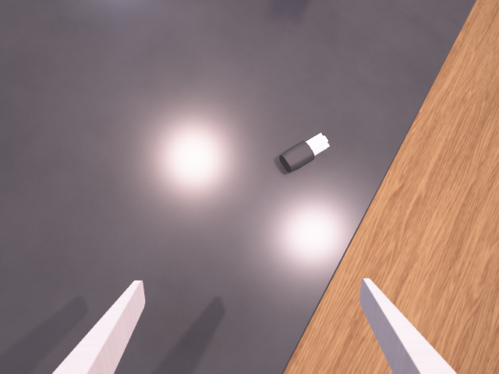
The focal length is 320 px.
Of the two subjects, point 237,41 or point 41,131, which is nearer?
point 41,131

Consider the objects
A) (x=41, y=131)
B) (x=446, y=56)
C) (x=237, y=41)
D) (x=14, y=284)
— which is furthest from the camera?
(x=446, y=56)

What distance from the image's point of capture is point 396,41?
0.920ft

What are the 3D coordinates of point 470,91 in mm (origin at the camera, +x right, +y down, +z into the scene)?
(989, -427, 1449)

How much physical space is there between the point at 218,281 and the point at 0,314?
12.4 cm

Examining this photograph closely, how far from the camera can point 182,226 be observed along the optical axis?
0.212m

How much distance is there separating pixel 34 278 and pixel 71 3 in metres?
0.193

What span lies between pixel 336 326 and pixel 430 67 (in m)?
1.016

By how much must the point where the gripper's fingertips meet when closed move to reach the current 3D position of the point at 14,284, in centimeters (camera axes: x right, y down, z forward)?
(-13.8, 1.8, 6.7)

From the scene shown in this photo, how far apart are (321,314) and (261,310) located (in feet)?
3.257

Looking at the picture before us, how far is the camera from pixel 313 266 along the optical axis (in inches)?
8.69

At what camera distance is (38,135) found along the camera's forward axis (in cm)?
21.0

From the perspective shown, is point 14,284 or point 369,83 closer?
point 14,284

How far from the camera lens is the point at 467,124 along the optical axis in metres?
1.402

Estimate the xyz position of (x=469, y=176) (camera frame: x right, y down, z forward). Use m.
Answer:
(0.908, -0.044, 1.340)

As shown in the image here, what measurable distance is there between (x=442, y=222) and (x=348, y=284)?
0.473 meters

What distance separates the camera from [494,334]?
3.916 ft

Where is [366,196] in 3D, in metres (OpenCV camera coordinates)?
(0.086, 0.007, 0.240)

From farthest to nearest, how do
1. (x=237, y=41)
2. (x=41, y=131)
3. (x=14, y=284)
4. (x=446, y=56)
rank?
(x=446, y=56) > (x=237, y=41) > (x=41, y=131) > (x=14, y=284)

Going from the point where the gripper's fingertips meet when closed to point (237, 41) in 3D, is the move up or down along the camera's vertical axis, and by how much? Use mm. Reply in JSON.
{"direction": "up", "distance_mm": 153}

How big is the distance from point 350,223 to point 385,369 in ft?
3.664

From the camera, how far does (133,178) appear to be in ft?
0.703

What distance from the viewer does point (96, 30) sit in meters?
0.235

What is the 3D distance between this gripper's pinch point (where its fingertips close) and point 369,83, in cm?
21.4

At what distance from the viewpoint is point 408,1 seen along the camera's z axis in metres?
0.293

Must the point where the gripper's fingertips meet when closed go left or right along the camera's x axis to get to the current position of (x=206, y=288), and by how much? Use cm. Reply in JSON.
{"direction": "left", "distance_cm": 2.8}

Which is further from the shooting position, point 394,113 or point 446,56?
point 446,56
